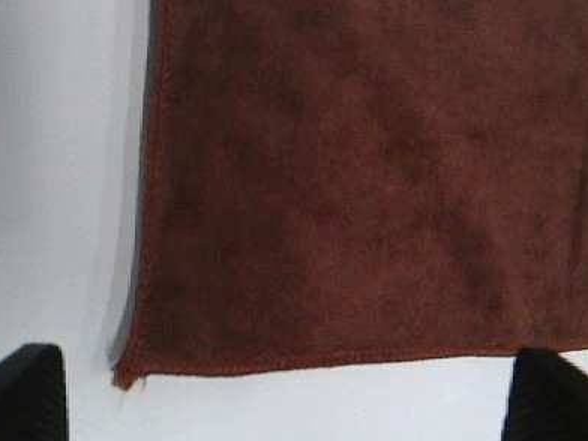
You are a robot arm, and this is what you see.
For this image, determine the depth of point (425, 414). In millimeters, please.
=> 258
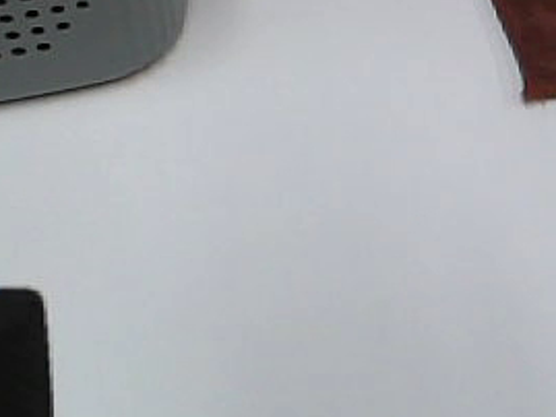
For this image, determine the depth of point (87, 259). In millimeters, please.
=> 427
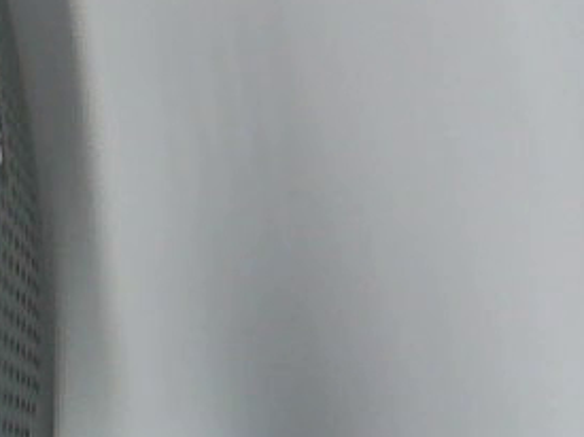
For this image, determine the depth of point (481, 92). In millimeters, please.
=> 502
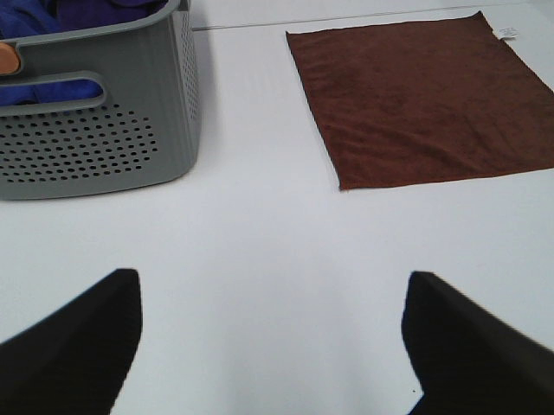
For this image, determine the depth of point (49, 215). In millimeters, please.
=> 444
